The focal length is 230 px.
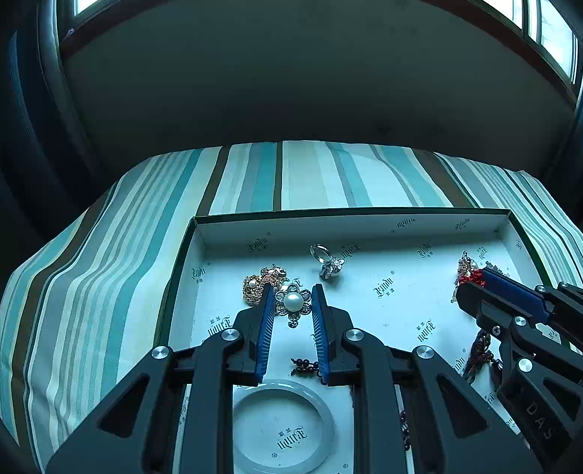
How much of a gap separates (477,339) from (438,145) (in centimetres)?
64.6

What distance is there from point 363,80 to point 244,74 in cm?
27.8

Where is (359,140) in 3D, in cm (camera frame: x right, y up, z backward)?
(18.4, 26.2, -56.6)

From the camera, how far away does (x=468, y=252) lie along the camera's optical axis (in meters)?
0.179

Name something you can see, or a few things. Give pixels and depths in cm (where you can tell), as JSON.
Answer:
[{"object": "red knot", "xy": [471, 279]}, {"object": "striped cloth", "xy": [107, 274], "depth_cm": 18.2}, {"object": "gold brooch", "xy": [255, 289], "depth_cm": 16.1}, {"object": "shallow white-lined box", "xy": [369, 227], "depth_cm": 18.1}, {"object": "pale bangle", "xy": [283, 427]}, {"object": "silver ring", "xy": [327, 261]}]

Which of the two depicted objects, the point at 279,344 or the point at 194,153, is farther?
the point at 194,153

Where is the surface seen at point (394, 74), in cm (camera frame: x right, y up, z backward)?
(24.9, 39.4, -41.5)

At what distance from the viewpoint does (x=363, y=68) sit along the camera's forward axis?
41.1 cm

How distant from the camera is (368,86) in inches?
17.63

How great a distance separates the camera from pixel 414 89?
0.437 m

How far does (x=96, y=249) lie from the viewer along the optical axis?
217 mm

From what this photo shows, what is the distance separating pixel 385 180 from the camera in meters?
0.253

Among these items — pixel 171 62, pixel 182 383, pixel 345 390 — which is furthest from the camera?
pixel 171 62

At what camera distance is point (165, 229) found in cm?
23.1

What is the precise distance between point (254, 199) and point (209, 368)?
0.670 ft

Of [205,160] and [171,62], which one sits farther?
[171,62]

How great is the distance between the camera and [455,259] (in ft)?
0.578

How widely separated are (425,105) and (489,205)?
1.247ft
